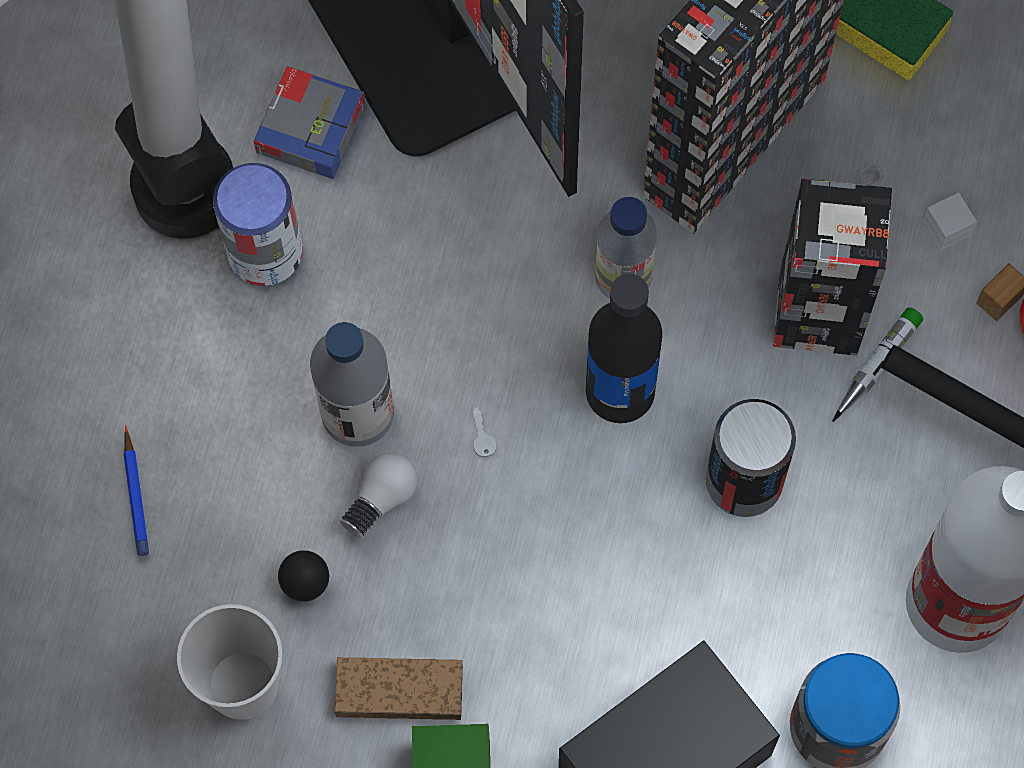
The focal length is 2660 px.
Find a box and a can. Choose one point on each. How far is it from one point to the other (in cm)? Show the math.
Box: pixel (309, 122), depth ≈ 234.6 cm
Can: pixel (258, 223), depth ≈ 221.0 cm
Gap in the image plane ≈ 10.3 cm
Depth gap = 234.6 - 221.0 = 13.6 cm
Straight-line distance = √(gap in the image plane² + depth gap²) = √(10.3² + 13.6²) = 17.1 cm
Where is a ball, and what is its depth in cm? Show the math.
Pixel: (303, 576)
Edge pixels: (303, 550), (303, 601)
Size in pixels = 601 - 550 = 51 px
Actual size ≈ 4.2 cm
Distance from the camera = focal length · actual size / size in pixels = 2660 · 4.2 / 51 = 219.1 cm
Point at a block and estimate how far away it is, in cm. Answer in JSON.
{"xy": [1002, 292], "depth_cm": 227.7}
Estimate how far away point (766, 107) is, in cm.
225.5
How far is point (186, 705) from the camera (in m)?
2.197
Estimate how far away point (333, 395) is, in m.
2.156
